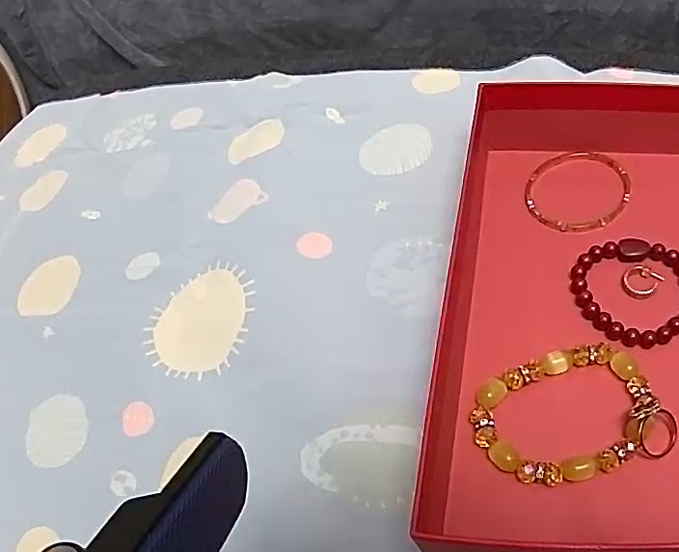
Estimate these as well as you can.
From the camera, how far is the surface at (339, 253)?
316 millimetres.

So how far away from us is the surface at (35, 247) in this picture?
399 millimetres.

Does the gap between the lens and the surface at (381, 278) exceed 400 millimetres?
No.

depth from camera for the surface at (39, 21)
983 millimetres.

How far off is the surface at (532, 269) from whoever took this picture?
277 millimetres.

